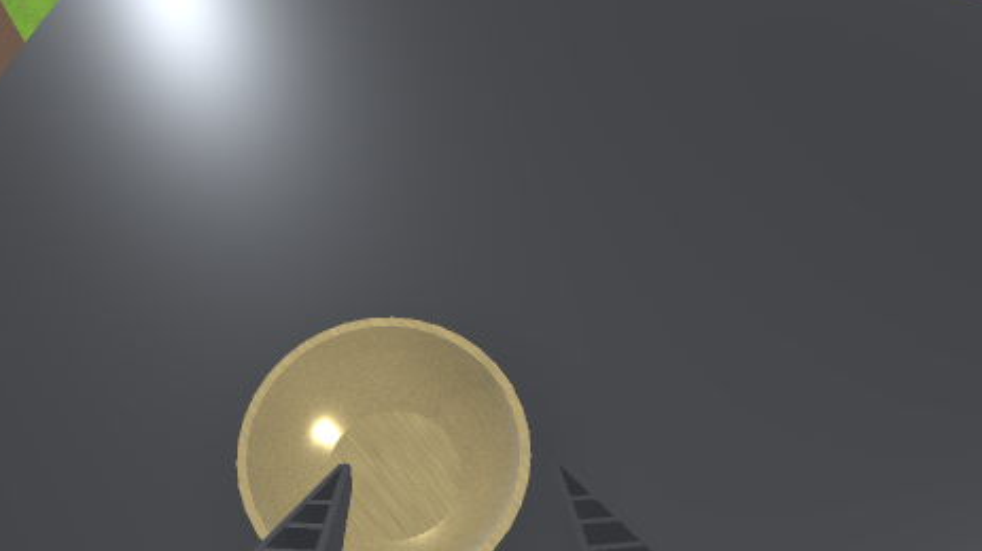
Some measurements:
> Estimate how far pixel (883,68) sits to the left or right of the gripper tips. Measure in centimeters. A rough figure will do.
right by 24 centimeters
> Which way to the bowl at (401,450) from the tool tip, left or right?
left
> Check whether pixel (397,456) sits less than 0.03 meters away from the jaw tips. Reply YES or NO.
NO
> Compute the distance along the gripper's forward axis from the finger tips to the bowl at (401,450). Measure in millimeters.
approx. 52 millimeters
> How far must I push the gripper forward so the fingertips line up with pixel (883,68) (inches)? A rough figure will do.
approx. 7 inches
